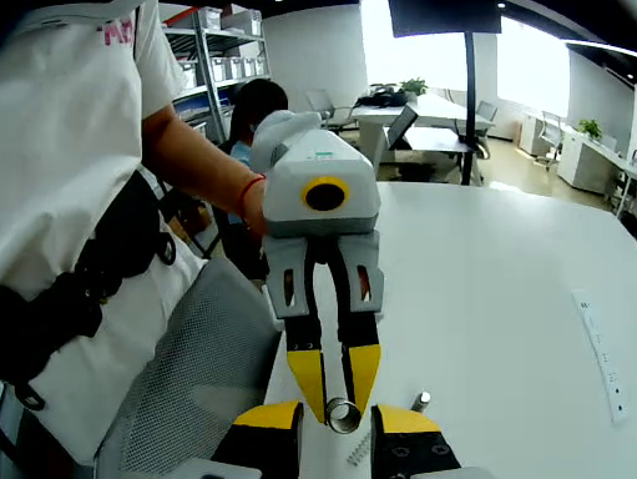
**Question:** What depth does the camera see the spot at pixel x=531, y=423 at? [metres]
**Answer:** 0.201m.

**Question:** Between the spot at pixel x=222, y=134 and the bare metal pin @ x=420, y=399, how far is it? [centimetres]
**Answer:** approx 224.3cm

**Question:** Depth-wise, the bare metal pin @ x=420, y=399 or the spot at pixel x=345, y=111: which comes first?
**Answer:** The bare metal pin @ x=420, y=399, it seems.

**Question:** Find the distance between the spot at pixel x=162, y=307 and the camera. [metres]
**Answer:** It's 0.228m away.

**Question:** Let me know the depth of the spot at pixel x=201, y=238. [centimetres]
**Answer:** It's roughly 187.4cm from the lens.

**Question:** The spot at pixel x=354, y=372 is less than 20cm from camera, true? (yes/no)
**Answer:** Yes.

